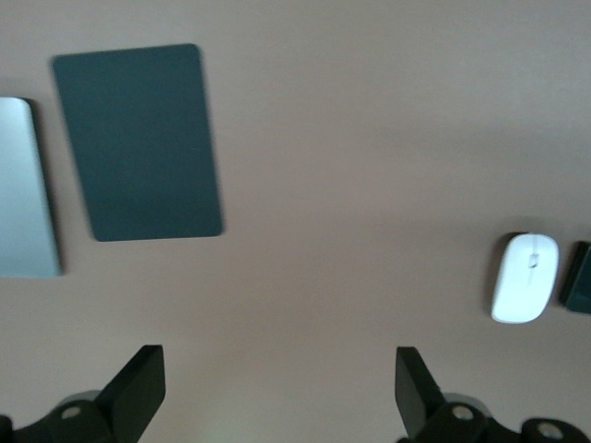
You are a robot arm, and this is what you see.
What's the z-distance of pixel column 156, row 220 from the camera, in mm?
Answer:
460 mm
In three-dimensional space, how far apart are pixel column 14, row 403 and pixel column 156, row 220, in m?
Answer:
0.356 m
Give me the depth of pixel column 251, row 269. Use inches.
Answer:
18.6 in
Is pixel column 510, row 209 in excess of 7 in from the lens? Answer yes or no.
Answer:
yes
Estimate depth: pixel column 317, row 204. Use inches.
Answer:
17.5 in
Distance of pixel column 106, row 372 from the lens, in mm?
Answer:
531 mm
